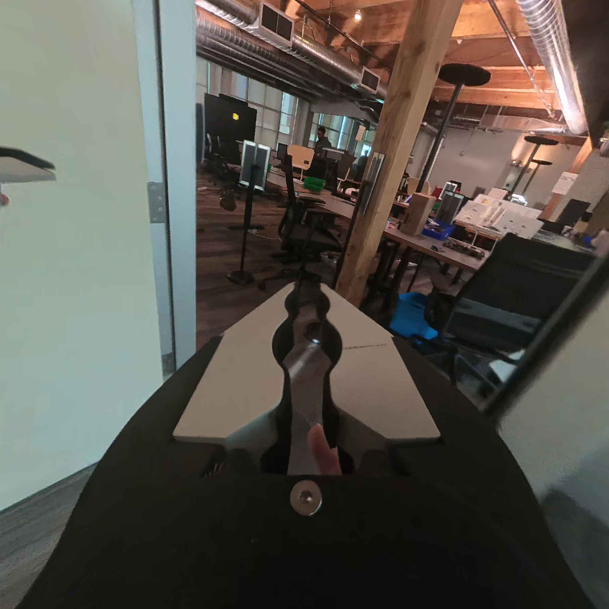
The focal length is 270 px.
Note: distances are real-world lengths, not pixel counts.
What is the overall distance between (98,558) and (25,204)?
0.799m

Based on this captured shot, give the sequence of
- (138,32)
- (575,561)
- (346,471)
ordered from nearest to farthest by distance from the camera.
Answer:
(346,471), (575,561), (138,32)

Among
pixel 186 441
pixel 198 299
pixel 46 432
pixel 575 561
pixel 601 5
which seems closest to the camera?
pixel 186 441

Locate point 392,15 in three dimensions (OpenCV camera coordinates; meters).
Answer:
(1.555, -5.028, 4.803)

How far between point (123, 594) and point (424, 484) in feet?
0.173

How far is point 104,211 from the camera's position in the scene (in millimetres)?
675

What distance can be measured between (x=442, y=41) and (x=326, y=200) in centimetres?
149.0

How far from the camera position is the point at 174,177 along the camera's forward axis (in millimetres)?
793

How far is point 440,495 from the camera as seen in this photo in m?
0.050

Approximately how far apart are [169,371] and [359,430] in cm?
121.6

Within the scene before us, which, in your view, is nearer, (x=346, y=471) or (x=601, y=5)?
(x=346, y=471)

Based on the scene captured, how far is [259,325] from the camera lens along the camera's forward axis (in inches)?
4.02

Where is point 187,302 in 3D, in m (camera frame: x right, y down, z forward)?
(-0.435, -0.007, 1.025)

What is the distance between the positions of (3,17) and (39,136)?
0.544ft

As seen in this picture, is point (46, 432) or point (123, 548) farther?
point (46, 432)

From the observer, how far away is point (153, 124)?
0.693 m

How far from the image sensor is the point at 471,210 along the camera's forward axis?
2.080 m

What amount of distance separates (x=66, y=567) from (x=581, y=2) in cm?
508.8

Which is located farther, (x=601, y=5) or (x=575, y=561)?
(x=601, y=5)

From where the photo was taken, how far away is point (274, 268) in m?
2.943

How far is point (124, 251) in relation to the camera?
29.44 inches

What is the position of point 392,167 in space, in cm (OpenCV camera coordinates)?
(50.6, -78.4, 155.8)

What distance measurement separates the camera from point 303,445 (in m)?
1.256
